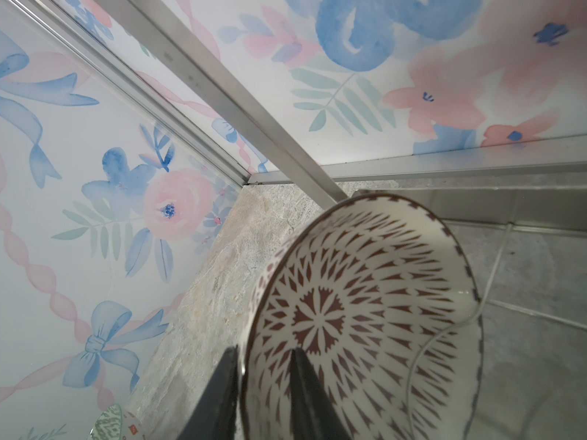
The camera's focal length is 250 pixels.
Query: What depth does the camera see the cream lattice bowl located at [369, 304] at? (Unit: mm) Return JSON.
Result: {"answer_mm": 141}
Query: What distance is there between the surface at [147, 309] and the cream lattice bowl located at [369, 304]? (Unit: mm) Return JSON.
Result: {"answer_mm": 462}
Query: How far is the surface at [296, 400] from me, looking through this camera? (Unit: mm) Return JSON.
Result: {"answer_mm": 67}
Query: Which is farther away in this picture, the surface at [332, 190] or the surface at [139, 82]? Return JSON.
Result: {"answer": "surface at [139, 82]"}
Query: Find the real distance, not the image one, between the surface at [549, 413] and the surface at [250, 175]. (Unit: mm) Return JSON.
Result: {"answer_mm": 488}
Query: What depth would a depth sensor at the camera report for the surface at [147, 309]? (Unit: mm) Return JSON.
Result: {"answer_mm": 447}
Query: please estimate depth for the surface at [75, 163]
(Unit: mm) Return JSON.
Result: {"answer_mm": 360}
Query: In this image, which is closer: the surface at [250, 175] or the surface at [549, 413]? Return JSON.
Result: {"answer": "surface at [549, 413]"}
